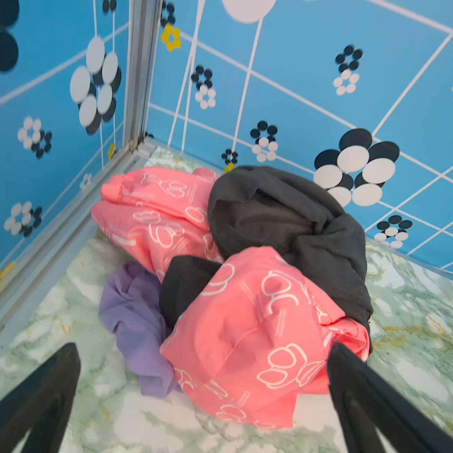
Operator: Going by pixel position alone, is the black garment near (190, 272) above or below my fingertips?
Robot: Above.
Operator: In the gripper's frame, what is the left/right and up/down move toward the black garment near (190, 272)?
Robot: Left: 0.9 centimetres, then down: 8.7 centimetres.
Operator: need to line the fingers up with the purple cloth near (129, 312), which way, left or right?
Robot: left
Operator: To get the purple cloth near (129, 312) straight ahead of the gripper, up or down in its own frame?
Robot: Down.
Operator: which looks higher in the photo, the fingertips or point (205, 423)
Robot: The fingertips.
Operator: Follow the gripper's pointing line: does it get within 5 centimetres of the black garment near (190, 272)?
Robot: Nope.
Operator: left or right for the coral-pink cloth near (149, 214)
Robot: left
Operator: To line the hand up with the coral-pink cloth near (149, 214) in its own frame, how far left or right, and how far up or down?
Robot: Left: 6.1 centimetres, then down: 5.8 centimetres.
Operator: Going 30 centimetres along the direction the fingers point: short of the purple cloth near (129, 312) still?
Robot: Nope.
